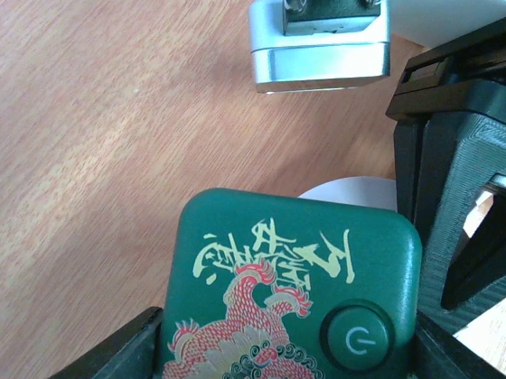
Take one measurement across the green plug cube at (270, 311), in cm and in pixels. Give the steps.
Actual size ≈ 5.7 cm
Endpoints: (166, 302), (414, 325)
Size in pixels = √((414 − 166)² + (325 − 302)²) = 249 px
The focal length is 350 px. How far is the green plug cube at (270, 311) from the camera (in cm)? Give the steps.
Depth = focal length × actual size / size in pixels = 350 × 5.7 / 249 = 8.0 cm
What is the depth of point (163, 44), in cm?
17.9
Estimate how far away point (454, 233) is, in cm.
10.8
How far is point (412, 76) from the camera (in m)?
0.14
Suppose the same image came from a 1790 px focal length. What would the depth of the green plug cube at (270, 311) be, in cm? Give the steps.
Depth = focal length × actual size / size in pixels = 1790 × 5.7 / 249 = 41.0 cm
